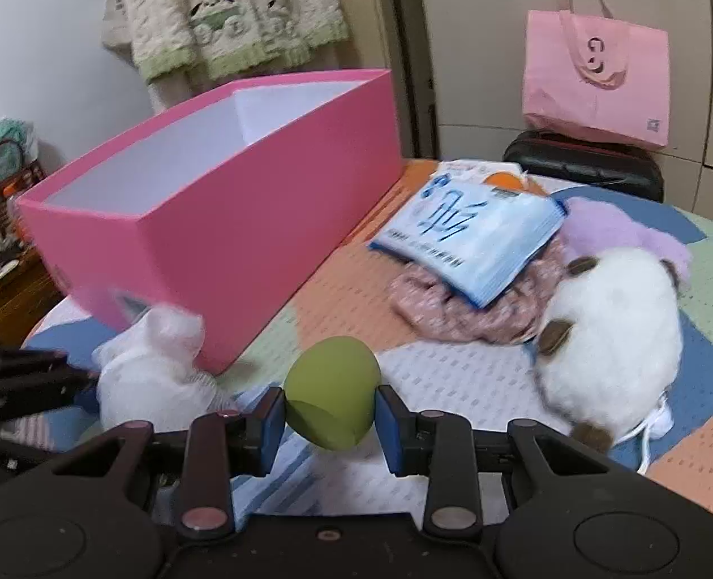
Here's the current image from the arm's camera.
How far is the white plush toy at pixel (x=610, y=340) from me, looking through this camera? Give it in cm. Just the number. 15.1
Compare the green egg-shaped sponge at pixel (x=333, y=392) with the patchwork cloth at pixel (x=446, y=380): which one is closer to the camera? green egg-shaped sponge
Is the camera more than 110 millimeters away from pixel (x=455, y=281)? yes
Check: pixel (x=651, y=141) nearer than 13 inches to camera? no
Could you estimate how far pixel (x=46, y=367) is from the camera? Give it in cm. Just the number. 17.9
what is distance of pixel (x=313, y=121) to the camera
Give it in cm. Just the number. 27.1
